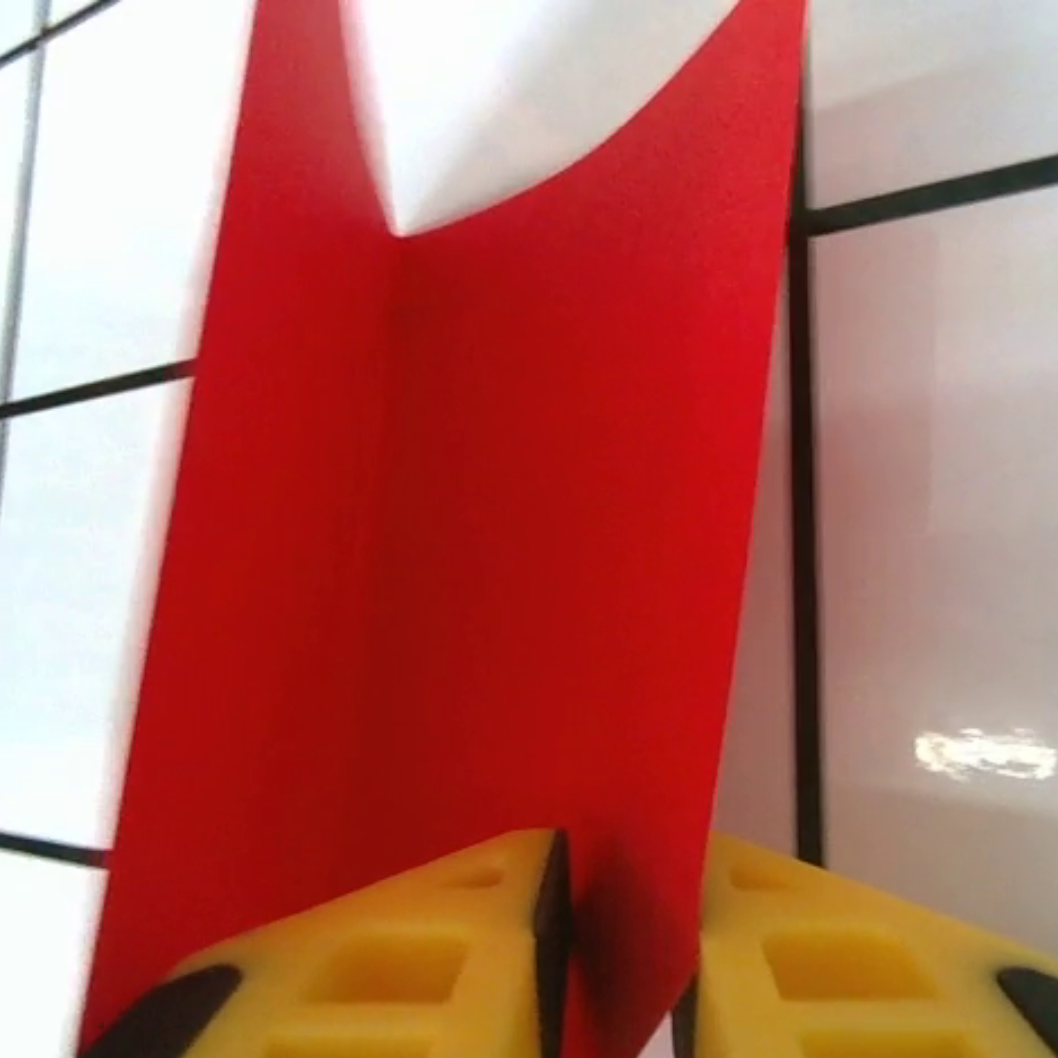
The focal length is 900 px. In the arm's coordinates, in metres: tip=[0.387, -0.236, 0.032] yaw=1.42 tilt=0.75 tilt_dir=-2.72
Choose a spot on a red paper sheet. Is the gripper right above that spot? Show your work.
Red paper sheet: at (445, 619)
Spot straight below the gripper: (618, 871)
Gap right in the image ~ -0.046 m
Gap up in the image ~ 0.029 m
Image right, in the arm's axes = (cos(yaw), sin(yaw)) = (cos(1.42), sin(1.42)) = (0.150, 0.989)
Image up, in the arm's axes = (-sin(yaw), cos(yaw)) = (-0.989, 0.150)
Move = gap right * image right + gap up * image up = -0.046 * (0.150, 0.989) + 0.029 * (-0.989, 0.150) = (-0.036, -0.041) m
New position = tip + move = (0.387, -0.236) + (-0.036, -0.041) = (0.351, -0.277) m
Distance to move = sqrt((-0.036)**2 + (-0.041)**2) = 0.055 m
Lined up (within 0.02 m)? 0.055 >= 0.02, so no
